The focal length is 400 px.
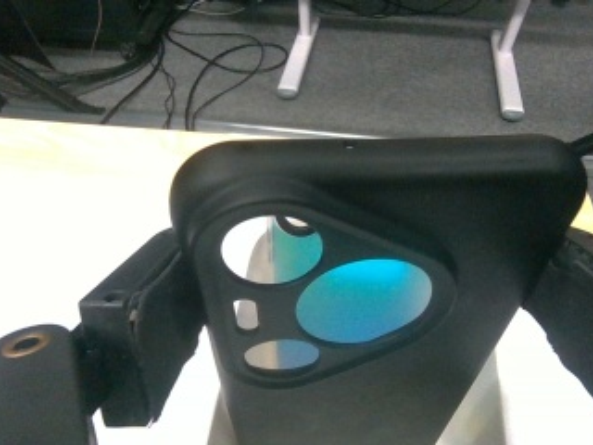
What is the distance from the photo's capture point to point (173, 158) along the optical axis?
14.31 inches

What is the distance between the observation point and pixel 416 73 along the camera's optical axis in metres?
1.45

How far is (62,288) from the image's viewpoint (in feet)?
0.89

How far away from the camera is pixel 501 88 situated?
1.33 metres

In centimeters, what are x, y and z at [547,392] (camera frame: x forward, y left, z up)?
(21.1, -13.9, -9.4)

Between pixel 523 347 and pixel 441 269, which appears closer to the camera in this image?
pixel 441 269

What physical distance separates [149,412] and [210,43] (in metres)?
1.72

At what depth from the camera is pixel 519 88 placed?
1.38 meters

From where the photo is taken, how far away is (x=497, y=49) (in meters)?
1.44

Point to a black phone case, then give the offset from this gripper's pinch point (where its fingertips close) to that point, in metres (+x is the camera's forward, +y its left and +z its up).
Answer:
[380, 203], offset (-0.043, 0.003, 0.010)

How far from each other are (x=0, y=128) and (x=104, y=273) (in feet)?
0.75

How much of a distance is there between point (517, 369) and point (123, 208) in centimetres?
28.4

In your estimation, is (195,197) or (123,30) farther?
(123,30)

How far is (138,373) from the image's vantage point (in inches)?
2.79

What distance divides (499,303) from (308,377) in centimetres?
4.6

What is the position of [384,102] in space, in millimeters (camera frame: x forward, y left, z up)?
(1360, -304, 410)

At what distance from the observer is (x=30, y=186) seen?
0.33 metres

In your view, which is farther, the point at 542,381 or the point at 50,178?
the point at 50,178
